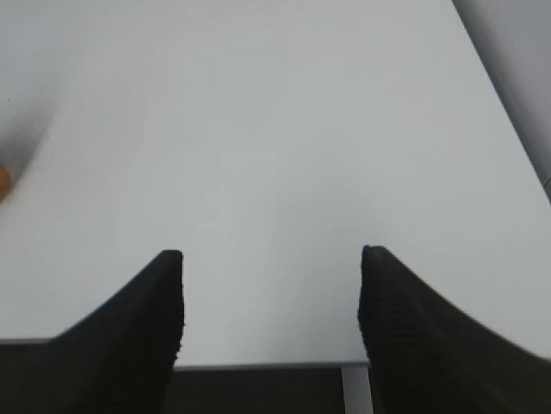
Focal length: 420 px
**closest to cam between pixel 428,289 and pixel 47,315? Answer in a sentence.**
Pixel 428,289 is closest.

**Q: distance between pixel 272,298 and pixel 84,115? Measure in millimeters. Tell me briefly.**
Approximately 289 millimeters.

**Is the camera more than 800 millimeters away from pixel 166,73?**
No.

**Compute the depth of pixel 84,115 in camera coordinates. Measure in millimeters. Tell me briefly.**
About 458 millimeters.

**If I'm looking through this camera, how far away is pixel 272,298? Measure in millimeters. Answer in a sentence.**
Pixel 272,298 sits about 342 millimeters away.

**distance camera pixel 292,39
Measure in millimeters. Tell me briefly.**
525 millimeters from the camera.

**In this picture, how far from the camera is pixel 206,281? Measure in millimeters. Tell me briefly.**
About 351 millimeters.

